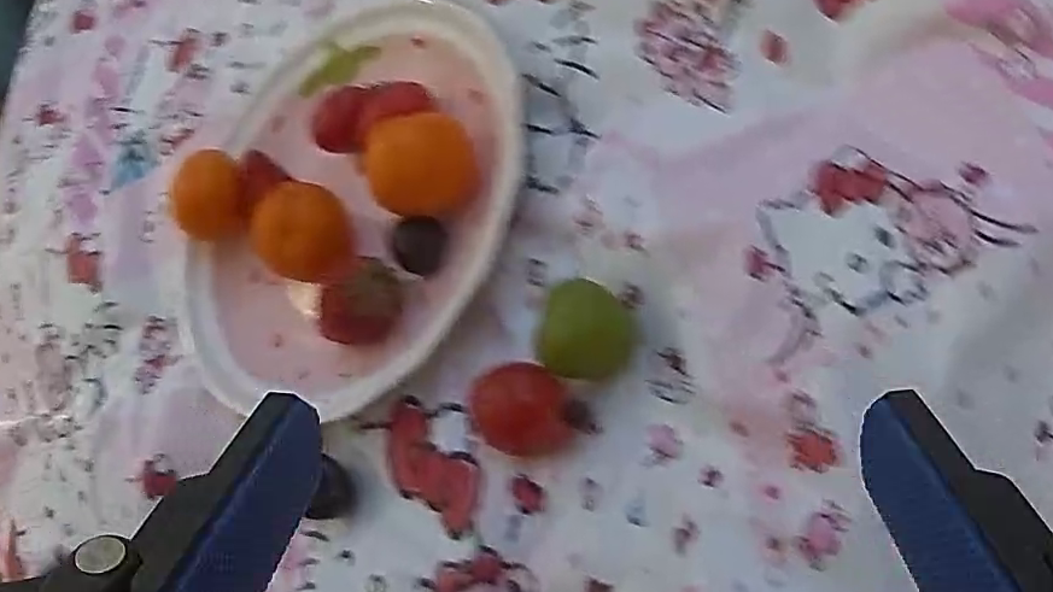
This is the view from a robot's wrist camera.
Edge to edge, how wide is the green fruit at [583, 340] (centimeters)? Something like 2.9 centimeters.
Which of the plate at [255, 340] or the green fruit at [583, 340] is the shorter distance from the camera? The green fruit, I think.
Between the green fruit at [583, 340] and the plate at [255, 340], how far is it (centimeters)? 17.9 centimeters
